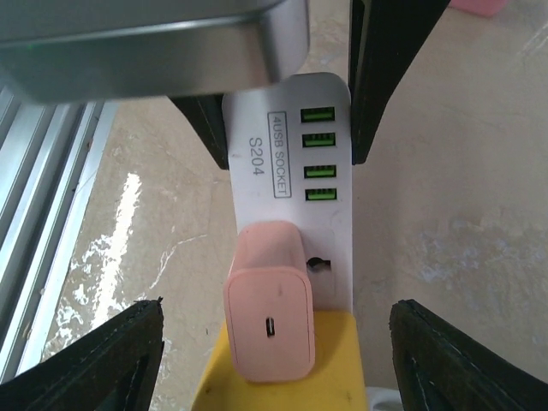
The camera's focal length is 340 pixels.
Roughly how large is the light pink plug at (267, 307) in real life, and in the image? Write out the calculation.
True size ~ 5.7 cm
Edges: (262, 223), (273, 381)
Apparent size = sqrt((273 - 262)**2 + (381 - 223)**2) = 158 px
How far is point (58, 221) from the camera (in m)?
0.261
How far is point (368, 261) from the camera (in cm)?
26.1
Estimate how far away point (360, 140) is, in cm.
12.4
